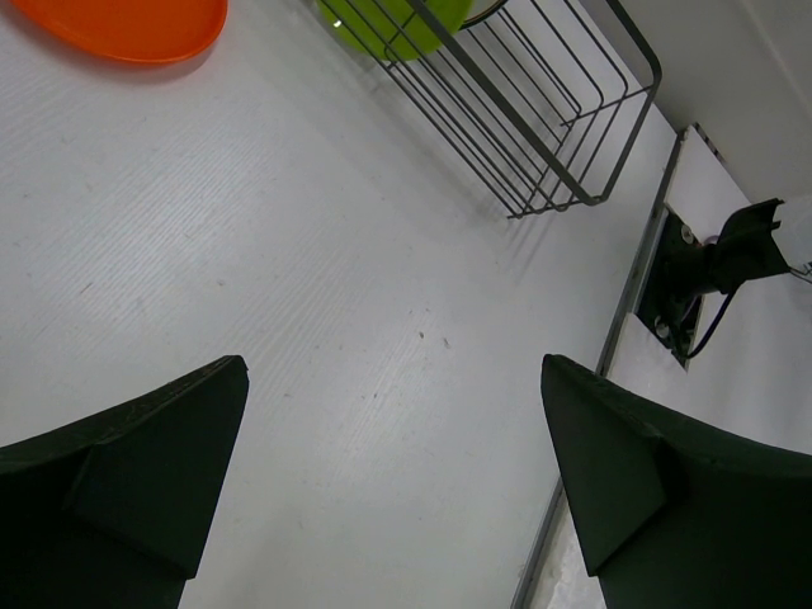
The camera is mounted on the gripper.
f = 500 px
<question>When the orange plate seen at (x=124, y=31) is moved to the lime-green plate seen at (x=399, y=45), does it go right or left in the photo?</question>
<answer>Right</answer>
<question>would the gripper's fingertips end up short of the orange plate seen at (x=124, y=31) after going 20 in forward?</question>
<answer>No</answer>
